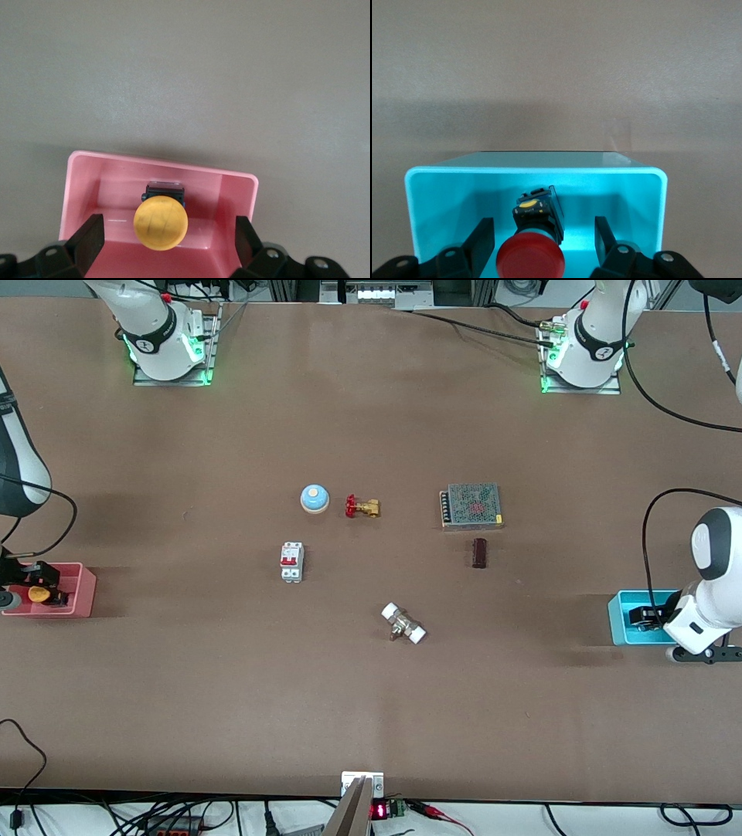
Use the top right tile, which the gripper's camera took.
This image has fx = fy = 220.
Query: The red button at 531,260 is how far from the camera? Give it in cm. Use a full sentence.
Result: Along the camera's viewing axis, the red button at 531,260 is 12.3 centimeters out.
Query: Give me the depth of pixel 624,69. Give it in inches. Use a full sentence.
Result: Pixel 624,69 has a depth from the camera of 7.2 inches.
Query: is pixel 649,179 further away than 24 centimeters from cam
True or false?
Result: False
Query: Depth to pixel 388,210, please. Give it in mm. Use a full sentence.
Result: The range from the camera to pixel 388,210 is 209 millimeters.
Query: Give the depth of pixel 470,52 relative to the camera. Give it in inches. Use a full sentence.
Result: Pixel 470,52 lies at roughly 7.2 inches from the camera.
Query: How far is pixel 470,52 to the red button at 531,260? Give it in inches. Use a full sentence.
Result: Measured point to point, pixel 470,52 and the red button at 531,260 are 6.4 inches apart.
